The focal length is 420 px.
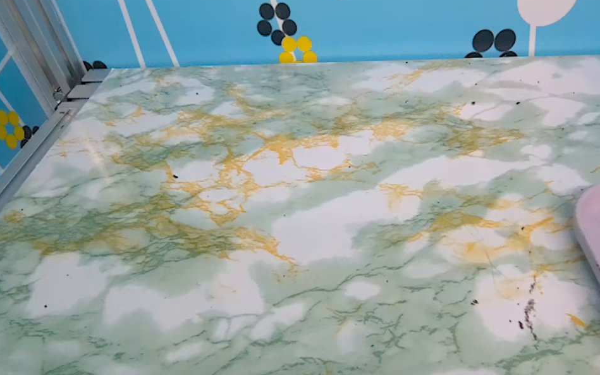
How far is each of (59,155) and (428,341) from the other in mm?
292

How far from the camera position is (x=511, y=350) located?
0.18 m

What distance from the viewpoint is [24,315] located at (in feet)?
0.76

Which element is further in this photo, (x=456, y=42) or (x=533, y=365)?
(x=456, y=42)

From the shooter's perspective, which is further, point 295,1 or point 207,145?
point 295,1

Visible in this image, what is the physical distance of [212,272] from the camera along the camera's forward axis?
23.9 centimetres

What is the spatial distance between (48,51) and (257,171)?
0.866 feet

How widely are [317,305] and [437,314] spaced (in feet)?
0.20

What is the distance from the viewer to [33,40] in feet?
1.40

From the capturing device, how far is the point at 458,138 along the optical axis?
0.31m

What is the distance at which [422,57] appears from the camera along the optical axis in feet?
1.41

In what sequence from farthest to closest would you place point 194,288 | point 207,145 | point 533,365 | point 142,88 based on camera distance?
point 142,88 > point 207,145 > point 194,288 > point 533,365

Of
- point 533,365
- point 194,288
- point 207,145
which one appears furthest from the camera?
point 207,145

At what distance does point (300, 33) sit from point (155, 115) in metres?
0.16

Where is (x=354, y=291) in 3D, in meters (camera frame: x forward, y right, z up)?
(0.218, 0.030, -0.052)

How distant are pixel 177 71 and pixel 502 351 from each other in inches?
14.25

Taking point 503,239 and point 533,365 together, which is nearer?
point 533,365

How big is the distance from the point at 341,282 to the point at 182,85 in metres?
0.26

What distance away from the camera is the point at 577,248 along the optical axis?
0.729 feet

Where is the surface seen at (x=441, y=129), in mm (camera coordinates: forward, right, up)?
(315, 107, 39)

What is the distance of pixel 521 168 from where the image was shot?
0.28m

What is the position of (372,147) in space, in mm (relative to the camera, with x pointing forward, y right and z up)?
(307, 54, 26)

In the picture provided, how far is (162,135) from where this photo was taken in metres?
0.34
